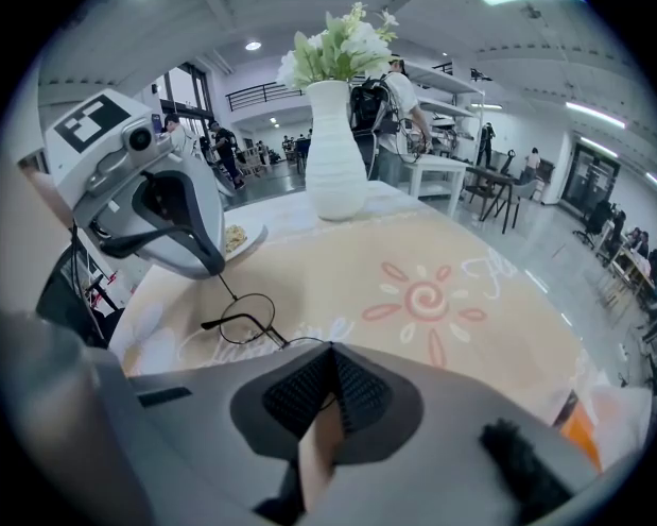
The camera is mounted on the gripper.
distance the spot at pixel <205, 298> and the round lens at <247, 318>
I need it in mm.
80mm

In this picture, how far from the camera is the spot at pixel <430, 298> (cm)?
13.1cm

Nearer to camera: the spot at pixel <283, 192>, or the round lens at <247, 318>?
The round lens at <247, 318>

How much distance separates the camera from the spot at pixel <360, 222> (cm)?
25.2cm

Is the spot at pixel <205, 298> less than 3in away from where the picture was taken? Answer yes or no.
No

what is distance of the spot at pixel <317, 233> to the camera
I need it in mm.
244mm

